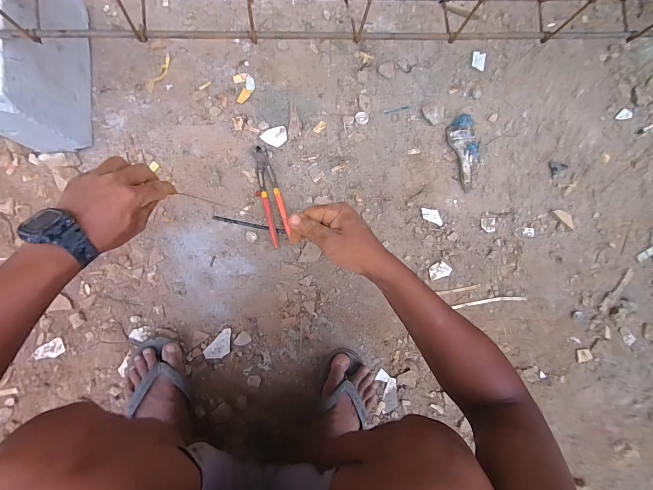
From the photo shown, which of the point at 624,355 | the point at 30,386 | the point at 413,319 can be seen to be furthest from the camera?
the point at 624,355

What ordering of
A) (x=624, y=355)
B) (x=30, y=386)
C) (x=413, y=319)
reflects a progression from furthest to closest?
1. (x=624, y=355)
2. (x=30, y=386)
3. (x=413, y=319)

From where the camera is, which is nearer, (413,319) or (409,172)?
(413,319)

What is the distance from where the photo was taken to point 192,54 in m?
0.675

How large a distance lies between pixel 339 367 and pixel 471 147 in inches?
21.73

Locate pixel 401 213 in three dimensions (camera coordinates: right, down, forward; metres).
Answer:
(0.169, -0.070, 0.705)

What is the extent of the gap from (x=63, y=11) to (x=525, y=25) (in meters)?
0.984

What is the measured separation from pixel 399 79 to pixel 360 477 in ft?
2.486

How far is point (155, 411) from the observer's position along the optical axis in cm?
55.1

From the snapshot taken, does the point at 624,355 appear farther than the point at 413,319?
Yes

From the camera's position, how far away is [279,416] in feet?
2.060

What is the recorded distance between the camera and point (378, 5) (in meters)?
0.729

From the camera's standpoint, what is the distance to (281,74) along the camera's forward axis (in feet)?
2.308

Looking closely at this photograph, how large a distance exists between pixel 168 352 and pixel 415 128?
695 millimetres

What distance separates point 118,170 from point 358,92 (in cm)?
53.6

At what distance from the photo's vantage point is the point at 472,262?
71.0 centimetres

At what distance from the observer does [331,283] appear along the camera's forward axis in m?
0.674

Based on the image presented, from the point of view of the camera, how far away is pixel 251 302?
2.134 ft

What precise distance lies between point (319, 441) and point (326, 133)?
638 millimetres

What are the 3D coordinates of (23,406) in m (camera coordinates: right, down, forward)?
(-0.553, 0.295, 0.574)

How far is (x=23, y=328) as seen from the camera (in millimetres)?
311

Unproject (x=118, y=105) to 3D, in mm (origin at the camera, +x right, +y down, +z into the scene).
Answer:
(-428, -288, 648)
